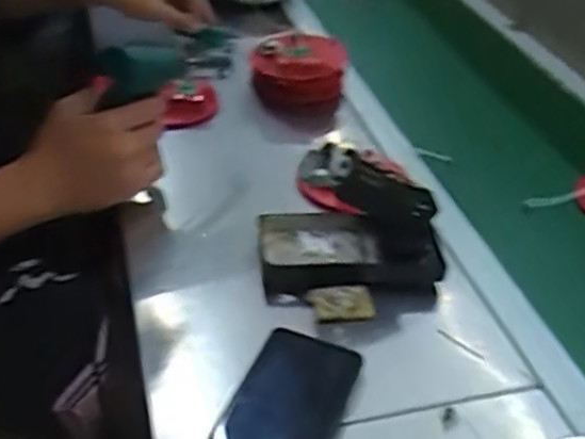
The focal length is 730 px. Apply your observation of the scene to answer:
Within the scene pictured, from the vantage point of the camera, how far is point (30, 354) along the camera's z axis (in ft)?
2.570

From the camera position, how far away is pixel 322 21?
1288 millimetres

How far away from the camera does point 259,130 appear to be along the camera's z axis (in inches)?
36.93

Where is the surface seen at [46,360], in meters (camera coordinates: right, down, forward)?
(-0.261, 0.150, 0.783)

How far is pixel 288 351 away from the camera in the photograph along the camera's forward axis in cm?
54.0

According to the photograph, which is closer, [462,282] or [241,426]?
[241,426]

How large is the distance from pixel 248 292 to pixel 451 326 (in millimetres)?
345

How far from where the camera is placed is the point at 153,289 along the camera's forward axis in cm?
90.0

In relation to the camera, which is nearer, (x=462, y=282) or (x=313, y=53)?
(x=462, y=282)

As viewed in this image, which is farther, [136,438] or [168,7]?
[168,7]

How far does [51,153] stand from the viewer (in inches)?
25.84

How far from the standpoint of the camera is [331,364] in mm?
539

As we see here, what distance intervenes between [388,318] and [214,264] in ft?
0.907

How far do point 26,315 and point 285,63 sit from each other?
419 mm

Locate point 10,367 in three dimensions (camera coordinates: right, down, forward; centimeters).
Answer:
(-29.6, 15.5, 77.6)

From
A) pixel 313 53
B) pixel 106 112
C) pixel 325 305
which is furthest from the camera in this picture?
pixel 313 53

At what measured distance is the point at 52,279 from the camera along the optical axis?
32.85 inches

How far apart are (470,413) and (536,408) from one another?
64mm

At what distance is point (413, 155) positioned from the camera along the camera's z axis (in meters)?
0.849

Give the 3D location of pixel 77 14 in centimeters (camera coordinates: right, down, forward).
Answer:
(-30.9, -29.5, 105.9)

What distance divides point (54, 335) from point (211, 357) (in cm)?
22.7

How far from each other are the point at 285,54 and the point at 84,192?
13.32 inches

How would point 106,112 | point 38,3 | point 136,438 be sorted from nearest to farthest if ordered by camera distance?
point 106,112 < point 136,438 < point 38,3
